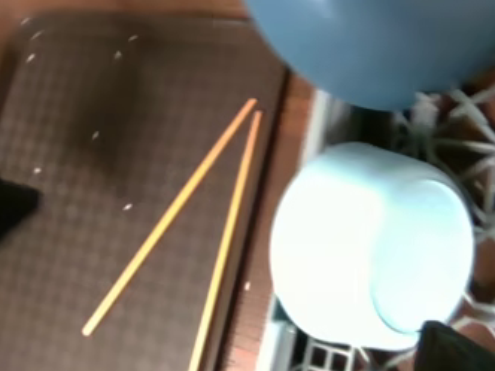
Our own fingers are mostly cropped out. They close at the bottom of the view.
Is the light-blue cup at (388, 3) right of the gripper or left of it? Right, I think.
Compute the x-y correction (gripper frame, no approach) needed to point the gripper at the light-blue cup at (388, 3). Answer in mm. Go 88 mm to the right and 55 mm up.
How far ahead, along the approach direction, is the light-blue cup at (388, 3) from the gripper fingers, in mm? Close to 182 mm.
